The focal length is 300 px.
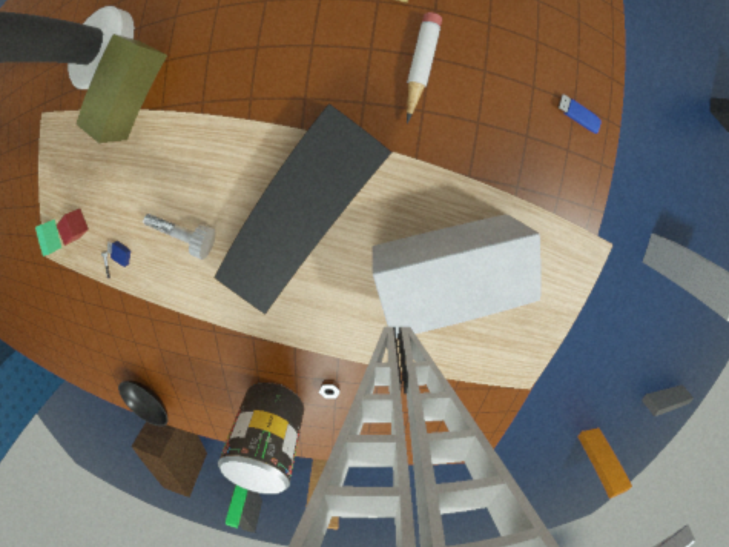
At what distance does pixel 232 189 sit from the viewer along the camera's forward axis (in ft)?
0.75

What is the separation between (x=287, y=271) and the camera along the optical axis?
0.741ft

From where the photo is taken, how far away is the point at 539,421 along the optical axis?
1487 millimetres

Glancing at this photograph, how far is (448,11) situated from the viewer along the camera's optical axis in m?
0.17

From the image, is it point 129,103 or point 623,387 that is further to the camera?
point 623,387

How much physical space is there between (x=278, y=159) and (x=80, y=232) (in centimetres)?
25.4

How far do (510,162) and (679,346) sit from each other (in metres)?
2.56

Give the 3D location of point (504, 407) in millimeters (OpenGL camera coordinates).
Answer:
(182, -175, -334)

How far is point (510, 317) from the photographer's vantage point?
274 mm

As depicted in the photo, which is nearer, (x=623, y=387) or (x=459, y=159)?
(x=459, y=159)

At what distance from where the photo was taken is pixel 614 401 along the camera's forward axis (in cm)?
147.0

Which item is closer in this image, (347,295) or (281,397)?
(347,295)

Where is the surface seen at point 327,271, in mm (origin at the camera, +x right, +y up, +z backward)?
(-32, 2, -257)

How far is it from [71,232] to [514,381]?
0.54m

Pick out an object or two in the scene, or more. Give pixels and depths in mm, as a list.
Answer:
- nut [329,391]: 315 mm
- marker [422,59]: 174 mm
- bolt [197,238]: 218 mm
- can [263,438]: 243 mm
- block [300,206]: 205 mm
- box [458,272]: 193 mm

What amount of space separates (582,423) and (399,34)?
7.848 feet

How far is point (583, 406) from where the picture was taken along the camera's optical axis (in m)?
1.46

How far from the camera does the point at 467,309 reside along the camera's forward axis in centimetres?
20.4
